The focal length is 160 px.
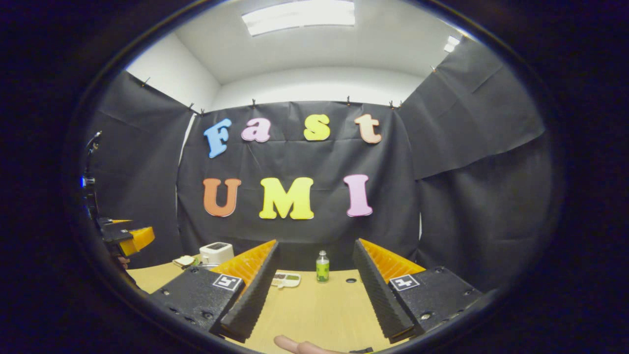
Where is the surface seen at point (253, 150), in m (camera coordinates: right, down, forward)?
(-0.456, -0.256, 1.089)

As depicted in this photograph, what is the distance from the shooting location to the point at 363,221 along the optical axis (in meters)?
0.952

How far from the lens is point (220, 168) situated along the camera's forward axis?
39.53 inches

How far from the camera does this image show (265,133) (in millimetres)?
1125

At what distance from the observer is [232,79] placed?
6.928 ft

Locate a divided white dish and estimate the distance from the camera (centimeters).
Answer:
[285, 280], 62.8 centimeters

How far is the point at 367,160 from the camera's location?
1.069 m

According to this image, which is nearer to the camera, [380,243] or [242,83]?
[380,243]

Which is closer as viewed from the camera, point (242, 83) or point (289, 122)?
point (289, 122)

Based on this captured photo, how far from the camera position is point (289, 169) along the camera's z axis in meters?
1.070

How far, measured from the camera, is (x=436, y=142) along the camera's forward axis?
0.767 m

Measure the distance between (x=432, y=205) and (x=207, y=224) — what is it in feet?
4.955

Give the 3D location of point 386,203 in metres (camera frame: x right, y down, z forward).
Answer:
(0.481, 0.174, 0.980)

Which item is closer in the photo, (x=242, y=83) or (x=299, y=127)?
(x=299, y=127)

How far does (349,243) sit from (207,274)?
97.9 cm

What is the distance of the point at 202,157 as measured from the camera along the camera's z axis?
3.323 ft

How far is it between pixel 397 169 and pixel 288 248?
3.157 feet

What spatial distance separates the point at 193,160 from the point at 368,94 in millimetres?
2282
